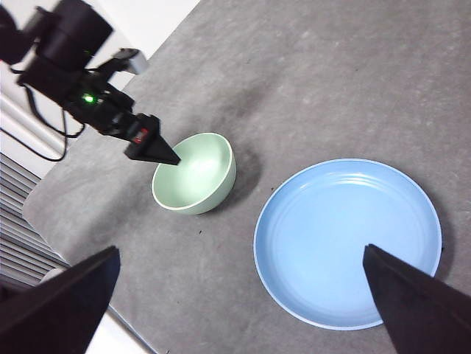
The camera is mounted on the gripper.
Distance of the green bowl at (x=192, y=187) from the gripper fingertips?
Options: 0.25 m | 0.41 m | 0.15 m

0.41 m

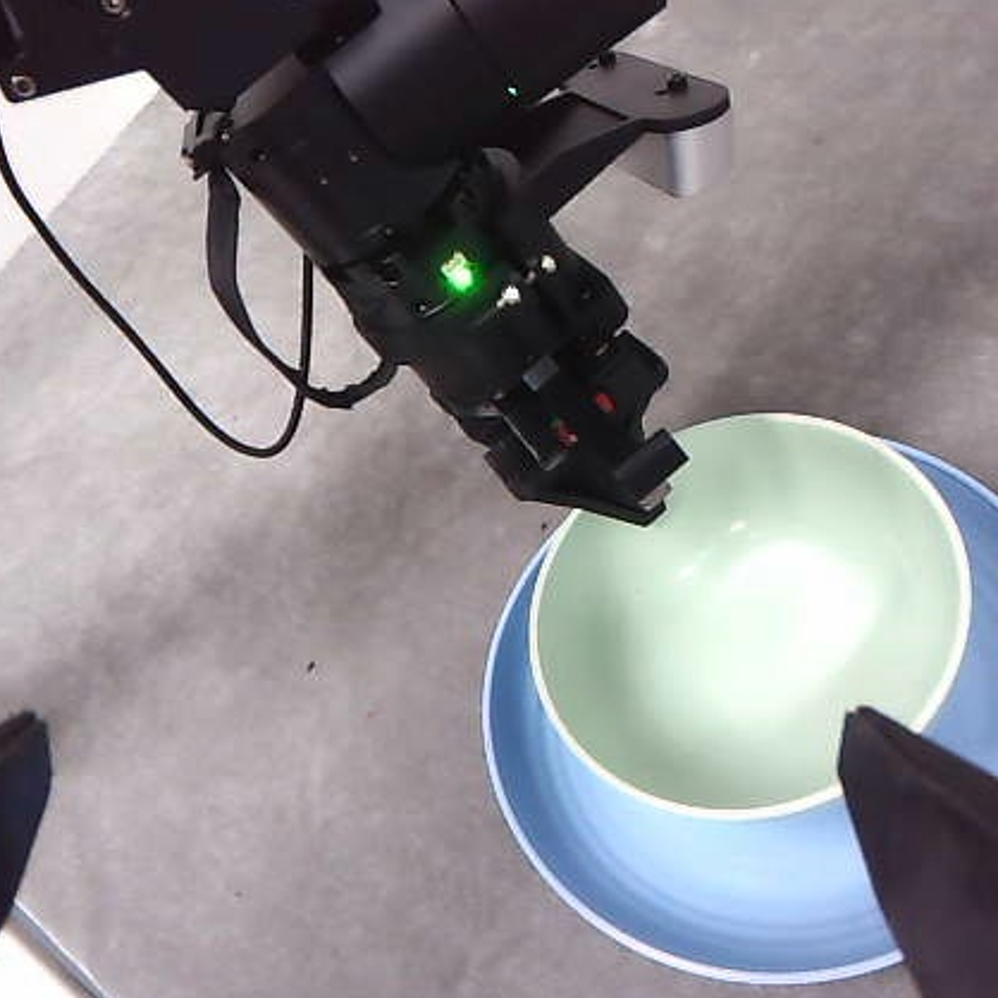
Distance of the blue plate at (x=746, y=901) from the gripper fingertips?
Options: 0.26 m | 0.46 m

0.26 m

